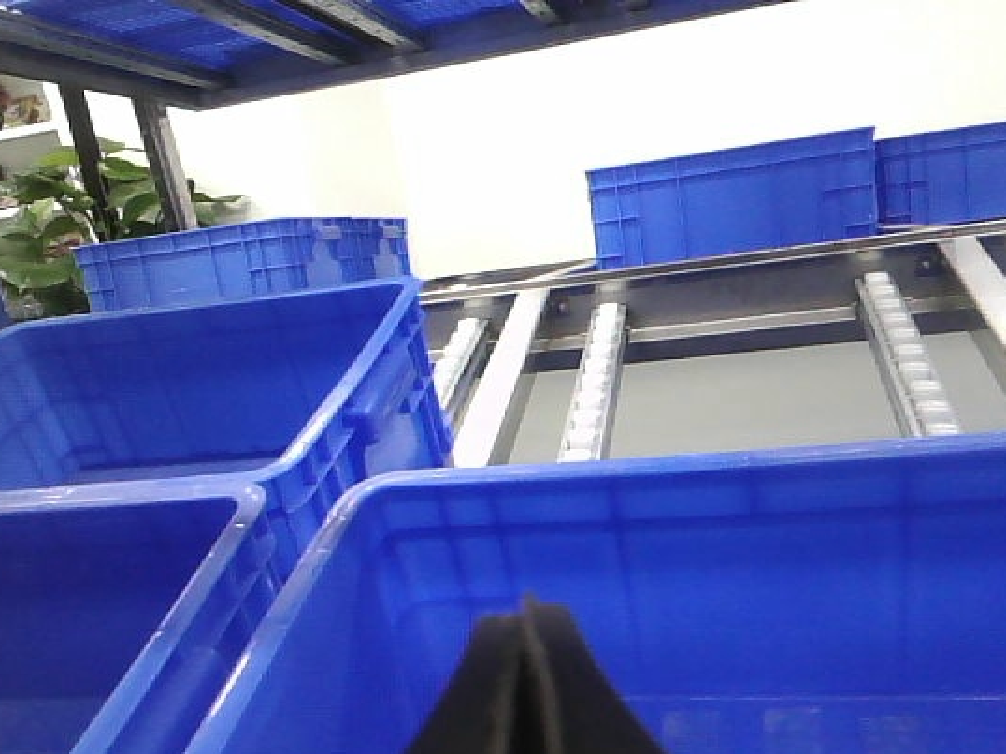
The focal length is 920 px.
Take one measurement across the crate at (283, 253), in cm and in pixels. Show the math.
Real span ~ 66.5 cm
Opposite edges: (84, 280), (405, 240)
Apparent span = sqrt((405 - 84)**2 + (280 - 240)**2) = 323 px
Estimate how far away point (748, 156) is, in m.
1.408
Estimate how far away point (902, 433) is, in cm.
79.5
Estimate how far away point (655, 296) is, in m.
1.122
